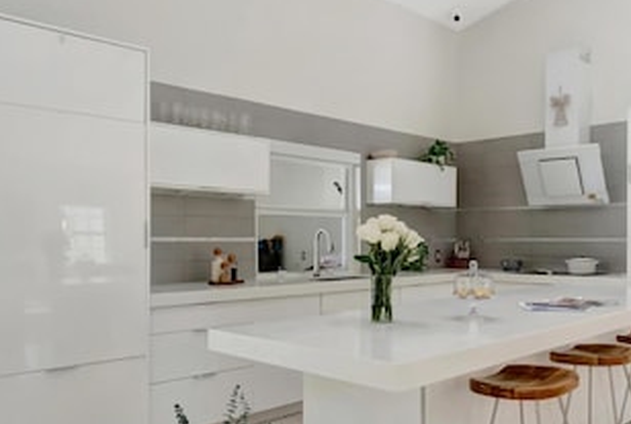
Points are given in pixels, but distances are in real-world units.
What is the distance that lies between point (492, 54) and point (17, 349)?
16.4 ft

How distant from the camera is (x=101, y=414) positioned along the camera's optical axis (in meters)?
3.35

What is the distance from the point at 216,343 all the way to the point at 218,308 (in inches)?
72.2

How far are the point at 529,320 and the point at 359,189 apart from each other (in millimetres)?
3301

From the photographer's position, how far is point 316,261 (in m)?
5.17

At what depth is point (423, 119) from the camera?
6.17 meters

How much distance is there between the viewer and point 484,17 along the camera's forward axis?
248 inches

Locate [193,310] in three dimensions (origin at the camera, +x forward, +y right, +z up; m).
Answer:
(3.77, -0.70, -0.58)

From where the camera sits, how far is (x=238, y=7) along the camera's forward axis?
468 cm

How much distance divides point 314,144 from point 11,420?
2977 mm

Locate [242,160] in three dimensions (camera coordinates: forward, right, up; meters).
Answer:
(4.33, -0.47, 0.34)

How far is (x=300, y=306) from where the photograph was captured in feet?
14.0

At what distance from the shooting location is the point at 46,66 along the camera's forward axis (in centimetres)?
322

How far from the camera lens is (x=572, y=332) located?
86.8 inches

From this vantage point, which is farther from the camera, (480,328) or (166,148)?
(166,148)

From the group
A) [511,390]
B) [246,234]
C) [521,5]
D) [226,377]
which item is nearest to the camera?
[511,390]

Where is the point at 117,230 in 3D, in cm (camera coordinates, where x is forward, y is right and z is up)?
(342, -102, -10)

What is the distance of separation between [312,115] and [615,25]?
282 cm

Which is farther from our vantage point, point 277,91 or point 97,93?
point 277,91

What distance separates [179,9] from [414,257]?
2.83 m

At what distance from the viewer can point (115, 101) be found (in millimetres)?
3448

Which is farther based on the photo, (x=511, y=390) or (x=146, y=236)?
(x=146, y=236)

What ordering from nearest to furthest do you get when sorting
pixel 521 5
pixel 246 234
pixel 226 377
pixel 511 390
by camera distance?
pixel 511 390
pixel 226 377
pixel 246 234
pixel 521 5
